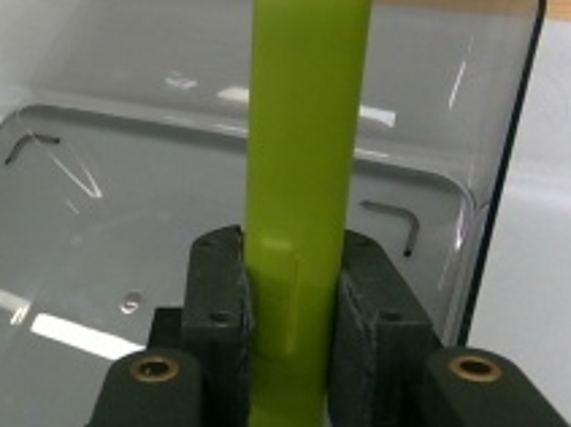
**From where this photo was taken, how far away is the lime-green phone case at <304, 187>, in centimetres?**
The camera is 7.1 centimetres from the lime-green phone case at <304, 187>.

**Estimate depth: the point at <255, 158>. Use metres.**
Close to 0.071 metres.

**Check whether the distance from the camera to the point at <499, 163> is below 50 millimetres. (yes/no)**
No

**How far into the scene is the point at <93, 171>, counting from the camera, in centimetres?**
I'd estimate 25.7 centimetres.

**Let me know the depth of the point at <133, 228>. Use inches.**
The depth is 9.4 inches.

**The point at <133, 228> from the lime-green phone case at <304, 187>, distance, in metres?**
Just about 0.180 metres.

